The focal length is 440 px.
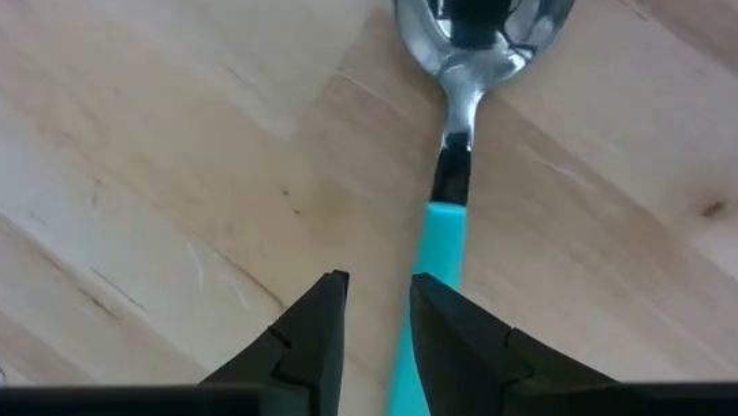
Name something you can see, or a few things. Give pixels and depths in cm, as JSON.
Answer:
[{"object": "teal-handled spoon", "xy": [444, 211], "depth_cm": 11.5}]

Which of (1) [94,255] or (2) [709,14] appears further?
(1) [94,255]

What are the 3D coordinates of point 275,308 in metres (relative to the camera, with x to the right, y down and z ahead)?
(-0.033, 0.035, 0.152)

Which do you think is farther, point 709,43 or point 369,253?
point 369,253

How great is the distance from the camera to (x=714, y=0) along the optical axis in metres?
0.101

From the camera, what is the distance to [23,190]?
154 millimetres

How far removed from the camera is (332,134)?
0.127 meters

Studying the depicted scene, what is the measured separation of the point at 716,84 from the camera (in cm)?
10.6

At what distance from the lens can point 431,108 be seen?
120mm

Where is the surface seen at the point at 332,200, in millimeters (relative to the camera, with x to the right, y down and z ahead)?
(-11, -2, 134)

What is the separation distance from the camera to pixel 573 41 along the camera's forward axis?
0.108 m

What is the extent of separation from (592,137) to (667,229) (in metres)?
0.032

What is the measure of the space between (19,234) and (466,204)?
0.166 metres

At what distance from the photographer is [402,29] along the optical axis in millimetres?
106

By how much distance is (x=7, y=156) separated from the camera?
0.150 metres

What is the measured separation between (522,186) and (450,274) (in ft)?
0.100

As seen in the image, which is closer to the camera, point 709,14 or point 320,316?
point 320,316

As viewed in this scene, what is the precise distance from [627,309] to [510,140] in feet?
0.196
